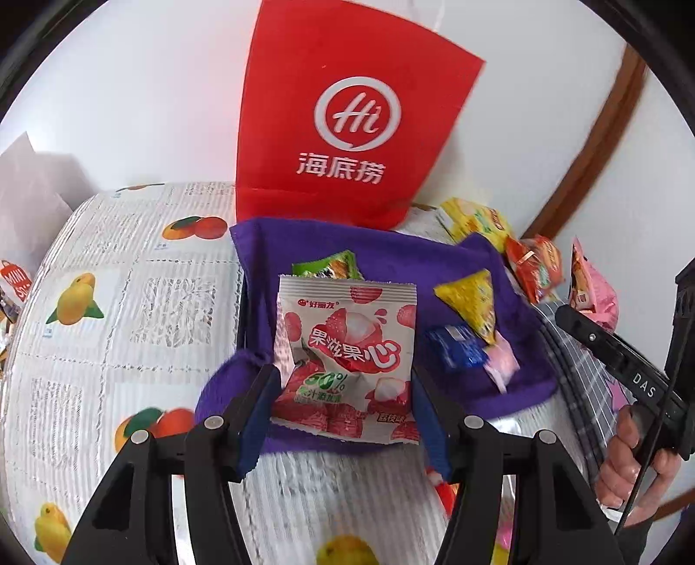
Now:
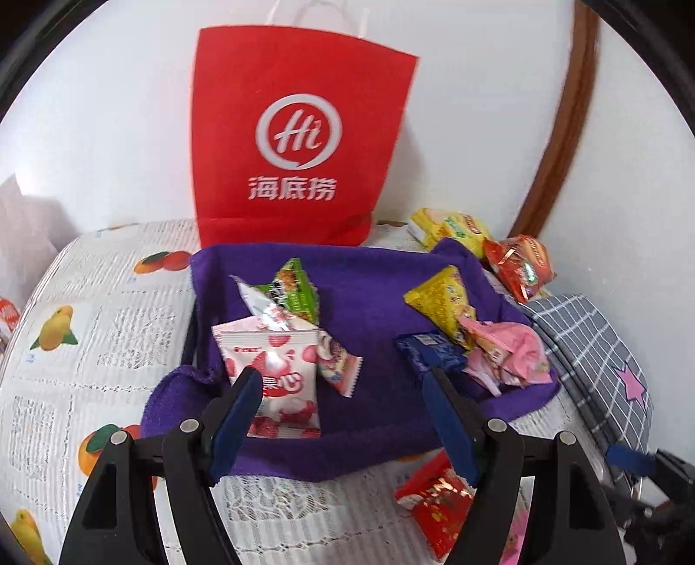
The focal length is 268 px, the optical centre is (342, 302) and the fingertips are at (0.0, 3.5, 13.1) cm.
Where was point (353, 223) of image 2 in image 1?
[391, 205]
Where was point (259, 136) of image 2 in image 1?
[318, 113]
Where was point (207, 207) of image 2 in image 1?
[250, 177]
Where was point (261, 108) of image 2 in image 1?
[323, 86]
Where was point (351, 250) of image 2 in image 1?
[392, 237]
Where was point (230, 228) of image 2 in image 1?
[272, 201]
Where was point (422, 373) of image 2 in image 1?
[449, 368]
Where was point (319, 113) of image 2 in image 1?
[381, 99]
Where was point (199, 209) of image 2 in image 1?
[241, 178]
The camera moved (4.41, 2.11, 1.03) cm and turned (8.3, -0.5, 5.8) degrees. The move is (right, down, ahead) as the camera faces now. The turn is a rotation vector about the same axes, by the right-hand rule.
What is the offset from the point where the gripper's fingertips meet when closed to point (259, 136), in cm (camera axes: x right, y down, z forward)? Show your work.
Match in image 1: (318, 113)
Lens distortion: too large to triangulate
Estimated depth ≈ 21.8 cm
Right of the camera ≈ -8.2 cm
Down from the camera ≈ -16.5 cm
From the fingertips = (right, down, depth) - fingertips = (-8.2, -16.5, 21.8) - (0.0, 3.5, 13.1) = (-8.2, -20.0, 8.7) cm
Between the fingers? no
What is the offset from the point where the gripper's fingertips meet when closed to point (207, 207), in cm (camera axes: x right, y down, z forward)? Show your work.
Match in image 1: (250, 177)
Lens distortion: too large to triangulate
Estimated depth ≈ 26.2 cm
Right of the camera ≈ -15.4 cm
Down from the camera ≈ -10.8 cm
From the fingertips = (right, down, depth) - fingertips = (-15.4, -10.8, 26.2) - (0.0, 3.5, 13.1) = (-15.4, -14.3, 13.1) cm
Between the fingers? no
